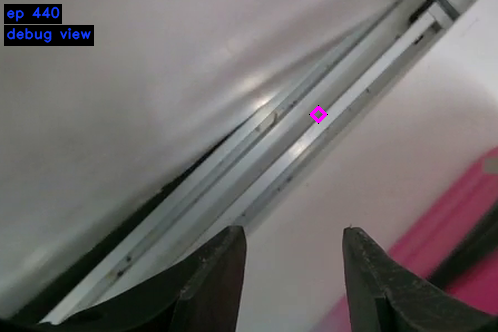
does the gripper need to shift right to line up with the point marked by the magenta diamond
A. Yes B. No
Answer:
A. Yes
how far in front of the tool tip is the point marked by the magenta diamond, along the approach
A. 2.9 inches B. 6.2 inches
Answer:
B. 6.2 inches
